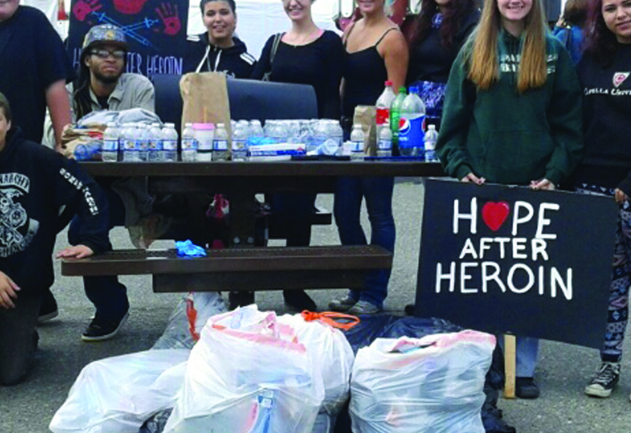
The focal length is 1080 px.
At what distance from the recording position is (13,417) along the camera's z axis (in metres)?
4.39

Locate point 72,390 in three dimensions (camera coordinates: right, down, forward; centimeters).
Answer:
(-100, 71, 440)

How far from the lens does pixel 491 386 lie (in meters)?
4.54

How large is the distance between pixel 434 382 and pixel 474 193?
1.33 m

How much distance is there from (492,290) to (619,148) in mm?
809

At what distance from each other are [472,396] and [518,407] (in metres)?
1.00

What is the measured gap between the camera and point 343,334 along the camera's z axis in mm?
4095

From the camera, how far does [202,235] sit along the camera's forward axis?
220 inches

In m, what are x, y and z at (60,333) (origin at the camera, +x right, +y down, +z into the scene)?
(-1.36, 0.63, 5.71)

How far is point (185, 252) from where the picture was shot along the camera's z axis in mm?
4714

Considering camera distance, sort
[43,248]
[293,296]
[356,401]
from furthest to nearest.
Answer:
1. [293,296]
2. [43,248]
3. [356,401]

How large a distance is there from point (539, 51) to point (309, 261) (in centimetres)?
134

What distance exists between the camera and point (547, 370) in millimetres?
5196

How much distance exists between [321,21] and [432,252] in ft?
52.8

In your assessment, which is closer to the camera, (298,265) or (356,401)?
(356,401)

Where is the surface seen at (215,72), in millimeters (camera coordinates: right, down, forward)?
(-494, -712, 5309)

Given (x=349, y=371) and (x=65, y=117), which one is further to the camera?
(x=65, y=117)

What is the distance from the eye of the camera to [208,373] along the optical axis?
348 cm

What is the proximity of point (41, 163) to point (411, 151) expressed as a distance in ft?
5.68

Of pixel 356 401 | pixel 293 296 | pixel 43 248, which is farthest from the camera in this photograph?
pixel 293 296

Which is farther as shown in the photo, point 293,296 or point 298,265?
point 293,296

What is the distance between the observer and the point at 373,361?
3.71 metres

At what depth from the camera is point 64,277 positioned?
6681 millimetres
